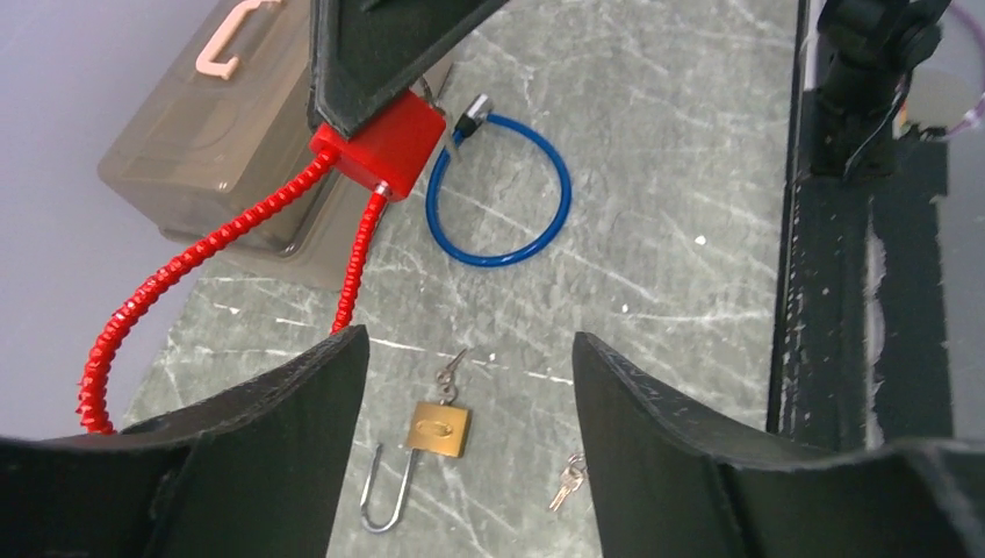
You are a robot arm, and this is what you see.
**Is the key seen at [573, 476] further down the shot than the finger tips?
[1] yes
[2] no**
1

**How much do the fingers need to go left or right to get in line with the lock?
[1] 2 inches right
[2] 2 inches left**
2

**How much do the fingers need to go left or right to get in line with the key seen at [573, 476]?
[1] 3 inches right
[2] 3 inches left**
1

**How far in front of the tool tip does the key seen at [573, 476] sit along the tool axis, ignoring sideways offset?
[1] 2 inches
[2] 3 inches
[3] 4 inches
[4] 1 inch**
2

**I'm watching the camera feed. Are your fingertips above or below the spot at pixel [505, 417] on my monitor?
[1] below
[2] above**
2

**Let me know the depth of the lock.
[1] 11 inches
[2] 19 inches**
2

